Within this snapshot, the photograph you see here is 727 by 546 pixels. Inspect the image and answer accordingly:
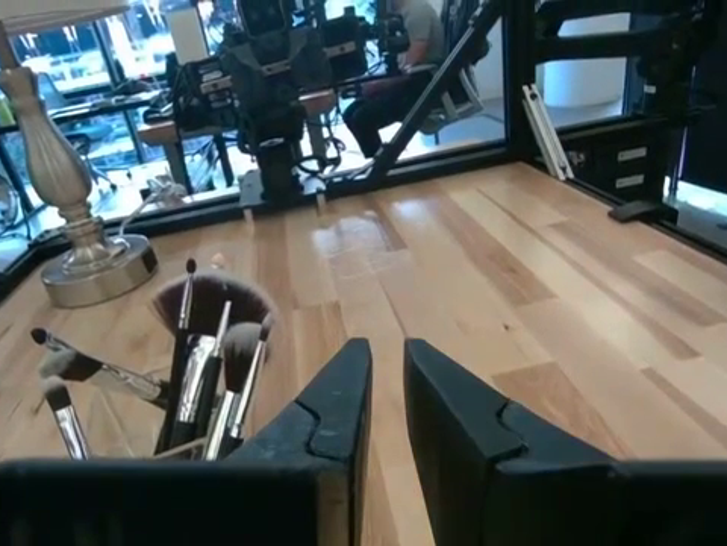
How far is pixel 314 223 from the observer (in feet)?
2.16

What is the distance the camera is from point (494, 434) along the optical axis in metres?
0.07

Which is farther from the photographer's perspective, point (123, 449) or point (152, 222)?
point (152, 222)

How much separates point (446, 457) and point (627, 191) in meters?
0.83

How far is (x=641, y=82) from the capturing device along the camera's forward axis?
2.646ft

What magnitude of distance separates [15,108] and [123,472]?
1.965 ft

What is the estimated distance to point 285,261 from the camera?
567mm

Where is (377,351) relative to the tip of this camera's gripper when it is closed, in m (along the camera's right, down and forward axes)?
(0.005, 0.042, 0.279)

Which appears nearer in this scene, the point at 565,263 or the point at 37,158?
the point at 565,263

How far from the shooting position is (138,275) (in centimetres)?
56.8

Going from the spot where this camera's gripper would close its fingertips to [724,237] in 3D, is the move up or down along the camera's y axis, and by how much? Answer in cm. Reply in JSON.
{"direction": "up", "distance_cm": 5.2}

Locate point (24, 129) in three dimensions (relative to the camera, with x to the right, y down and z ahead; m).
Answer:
(-0.357, -0.151, 0.499)

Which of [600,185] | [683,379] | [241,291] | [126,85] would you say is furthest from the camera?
[126,85]

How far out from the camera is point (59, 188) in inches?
20.51

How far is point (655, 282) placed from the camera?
0.41m

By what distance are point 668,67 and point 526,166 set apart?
0.26m

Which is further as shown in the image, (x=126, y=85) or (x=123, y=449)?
(x=126, y=85)

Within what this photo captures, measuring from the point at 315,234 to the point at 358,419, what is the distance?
1.846 ft

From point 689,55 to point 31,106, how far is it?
857mm

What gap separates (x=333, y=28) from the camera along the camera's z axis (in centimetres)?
59.7

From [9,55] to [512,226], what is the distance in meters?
0.55

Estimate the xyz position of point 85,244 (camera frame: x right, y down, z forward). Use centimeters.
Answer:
(-32.6, -3.3, 56.0)

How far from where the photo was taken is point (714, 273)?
415mm

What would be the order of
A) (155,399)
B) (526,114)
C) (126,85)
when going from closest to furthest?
(155,399), (526,114), (126,85)

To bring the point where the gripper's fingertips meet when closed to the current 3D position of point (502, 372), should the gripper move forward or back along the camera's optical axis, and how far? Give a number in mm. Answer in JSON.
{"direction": "forward", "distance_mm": 238}

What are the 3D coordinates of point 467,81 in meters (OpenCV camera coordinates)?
(0.153, -0.283, 0.733)

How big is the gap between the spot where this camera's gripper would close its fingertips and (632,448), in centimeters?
23.4
